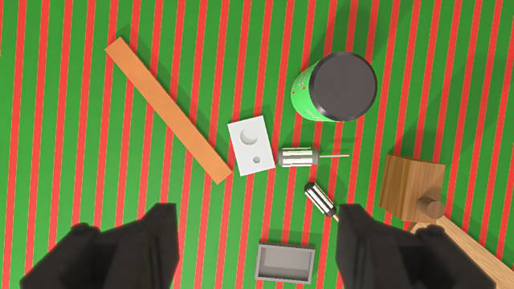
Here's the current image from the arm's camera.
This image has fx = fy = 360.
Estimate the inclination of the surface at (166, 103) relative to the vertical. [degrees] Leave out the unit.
89
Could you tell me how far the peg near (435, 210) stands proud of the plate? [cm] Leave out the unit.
2.3
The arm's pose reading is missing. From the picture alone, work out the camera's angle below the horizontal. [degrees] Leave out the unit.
85
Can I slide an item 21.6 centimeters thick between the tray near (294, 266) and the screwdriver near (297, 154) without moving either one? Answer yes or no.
no
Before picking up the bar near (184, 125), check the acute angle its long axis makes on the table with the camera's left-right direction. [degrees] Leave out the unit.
51
